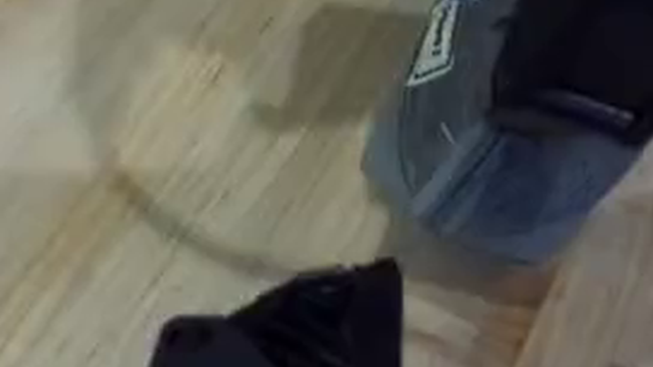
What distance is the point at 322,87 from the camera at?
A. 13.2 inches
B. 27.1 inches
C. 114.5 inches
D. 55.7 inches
A. 13.2 inches
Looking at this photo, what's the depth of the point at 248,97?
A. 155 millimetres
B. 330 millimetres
B. 330 millimetres
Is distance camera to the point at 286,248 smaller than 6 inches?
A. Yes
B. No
B. No
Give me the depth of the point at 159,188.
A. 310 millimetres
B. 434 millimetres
A. 310 millimetres
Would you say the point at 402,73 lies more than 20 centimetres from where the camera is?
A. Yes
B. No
A. Yes
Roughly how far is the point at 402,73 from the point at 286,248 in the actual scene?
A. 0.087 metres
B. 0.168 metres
A. 0.087 metres
